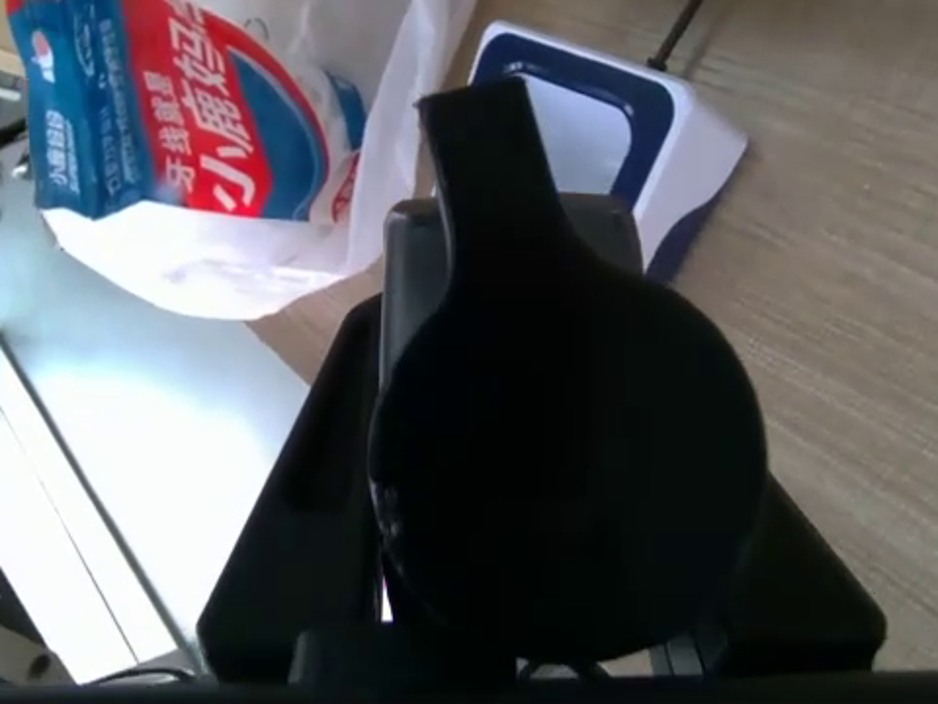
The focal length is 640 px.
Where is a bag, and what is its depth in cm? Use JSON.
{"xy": [229, 233], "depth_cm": 34.1}
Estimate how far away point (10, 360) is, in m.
2.563
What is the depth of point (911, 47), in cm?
21.8
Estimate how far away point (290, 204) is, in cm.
33.5
